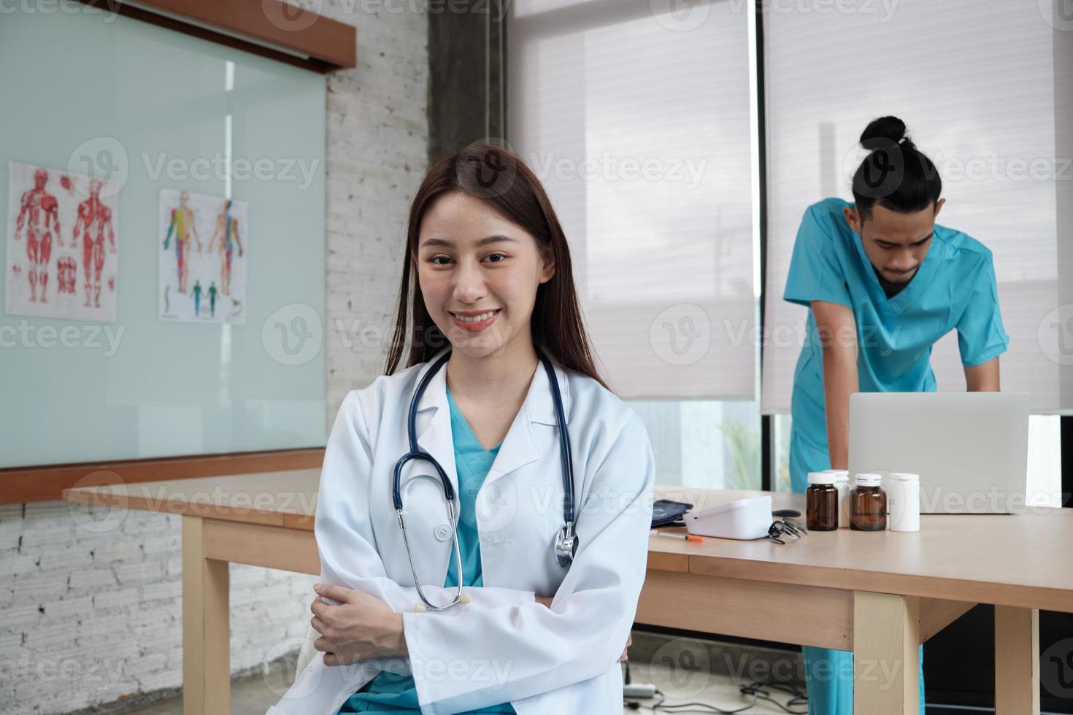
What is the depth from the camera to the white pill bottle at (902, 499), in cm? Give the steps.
Edge pixels: (904, 473), (903, 532)
Actual size parallel to the image plane: about 11.2 cm
Size in the image = sqrt((904 - 903)^2 + (532 - 473)^2) = 59 px
Focal length: about 930 px
Distance = focal length * actual size / size in the image = 930 * 11.2 / 59 = 176.5 cm
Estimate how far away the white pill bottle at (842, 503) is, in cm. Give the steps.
Edge pixels: (835, 469), (848, 529)
Actual size parallel to the image plane: about 11.9 cm
Size in the image = sqrt((848 - 835)^2 + (529 - 469)^2) = 61 px
Distance = focal length * actual size / size in the image = 930 * 11.9 / 61 = 181.4 cm
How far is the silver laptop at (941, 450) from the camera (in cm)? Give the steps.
Edge pixels: (849, 452), (1027, 452)
Actual size parallel to the image plane: about 35.8 cm
Size in the image = 1027 - 849 = 178 px
Distance = focal length * actual size / size in the image = 930 * 35.8 / 178 = 187.0 cm
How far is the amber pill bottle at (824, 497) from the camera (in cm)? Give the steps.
Edge pixels: (822, 471), (822, 531)
Actual size parallel to the image plane: about 11.5 cm
Size in the image = 531 - 471 = 60 px
Distance = focal length * actual size / size in the image = 930 * 11.5 / 60 = 178.2 cm
